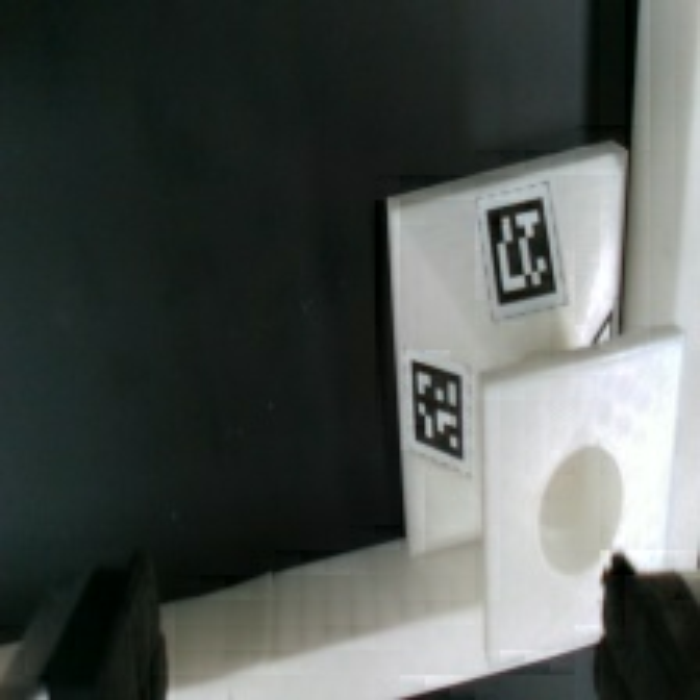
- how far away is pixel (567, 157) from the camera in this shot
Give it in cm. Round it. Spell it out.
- eighteen centimetres
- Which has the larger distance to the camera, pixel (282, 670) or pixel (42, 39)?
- pixel (282, 670)
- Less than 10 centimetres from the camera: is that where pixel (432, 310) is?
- no
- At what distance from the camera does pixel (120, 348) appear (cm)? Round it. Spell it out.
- nineteen centimetres
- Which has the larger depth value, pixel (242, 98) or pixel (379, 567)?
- pixel (379, 567)
